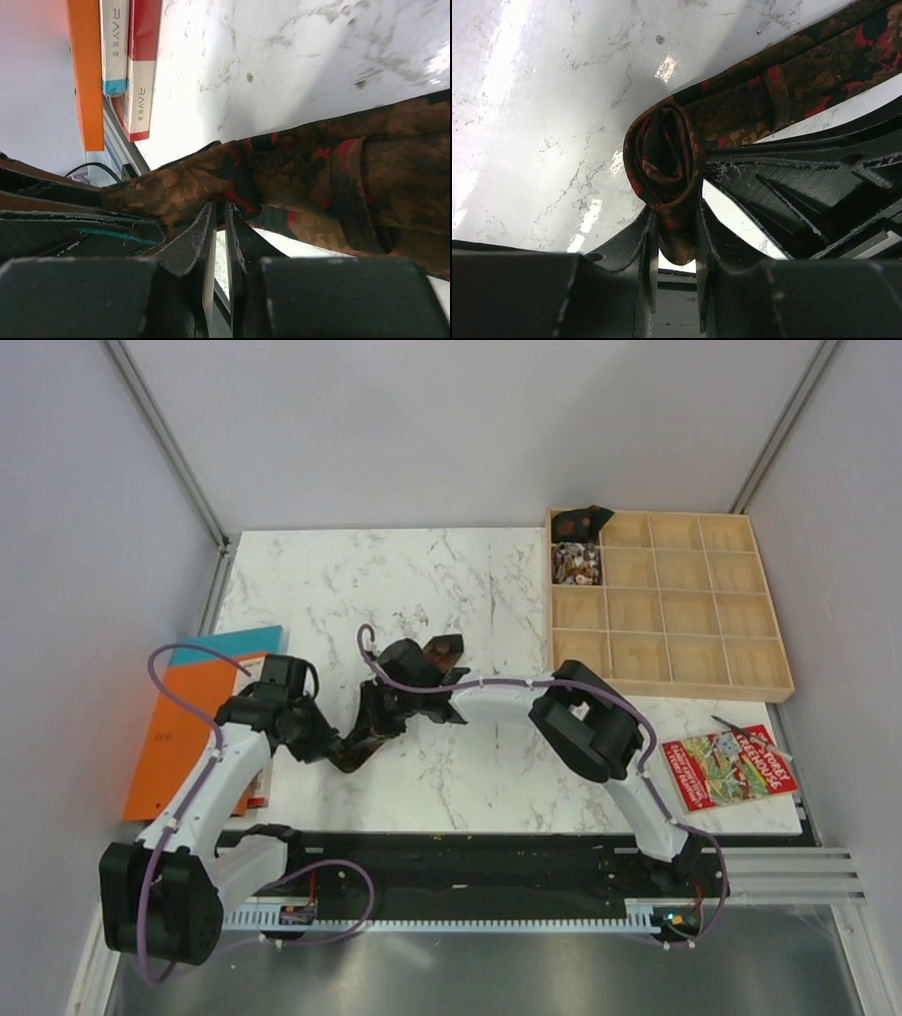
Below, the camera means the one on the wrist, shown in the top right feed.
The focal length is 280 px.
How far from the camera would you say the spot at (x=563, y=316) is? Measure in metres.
0.037 metres
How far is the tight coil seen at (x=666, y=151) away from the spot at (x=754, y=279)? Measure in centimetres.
11.9 centimetres
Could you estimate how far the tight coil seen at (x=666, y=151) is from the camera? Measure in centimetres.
15.8 centimetres
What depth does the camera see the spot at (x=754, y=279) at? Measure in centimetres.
4.4 centimetres
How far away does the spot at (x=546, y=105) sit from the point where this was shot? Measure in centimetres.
16.2 centimetres
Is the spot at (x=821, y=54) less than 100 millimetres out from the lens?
no
